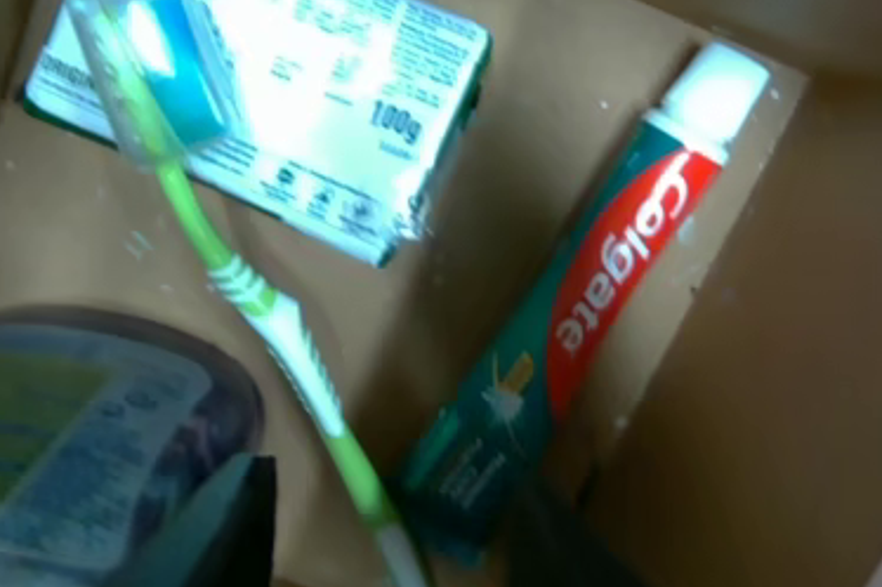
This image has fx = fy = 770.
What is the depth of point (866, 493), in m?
0.119
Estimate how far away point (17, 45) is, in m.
0.185
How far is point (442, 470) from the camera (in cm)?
19.2
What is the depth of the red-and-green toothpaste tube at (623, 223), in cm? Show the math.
Actual size: about 14.1 cm
Opposite edges: (425, 537), (733, 49)
Apparent size = sqrt((733 - 425)^2 + (537 - 49)^2) = 577 px
Depth = focal length * actual size / apparent size = 770 * 14.1 / 577 = 18.8 cm
